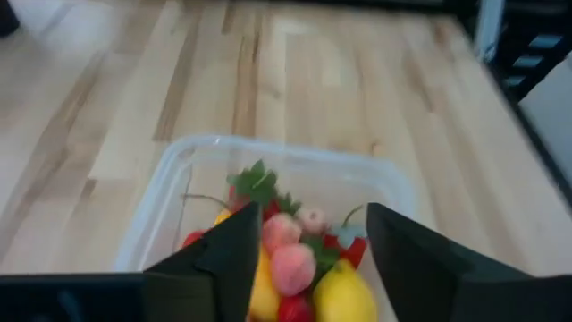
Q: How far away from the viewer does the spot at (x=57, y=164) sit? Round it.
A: Approx. 26 cm
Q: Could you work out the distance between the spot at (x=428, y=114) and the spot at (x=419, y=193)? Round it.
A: Approx. 11 cm
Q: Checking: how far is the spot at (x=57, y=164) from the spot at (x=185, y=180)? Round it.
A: Approx. 12 cm
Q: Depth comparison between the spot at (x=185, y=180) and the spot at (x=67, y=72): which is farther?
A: The spot at (x=67, y=72)
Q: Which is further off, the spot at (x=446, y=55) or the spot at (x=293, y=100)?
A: The spot at (x=446, y=55)
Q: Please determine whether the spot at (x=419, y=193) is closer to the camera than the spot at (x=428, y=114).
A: Yep
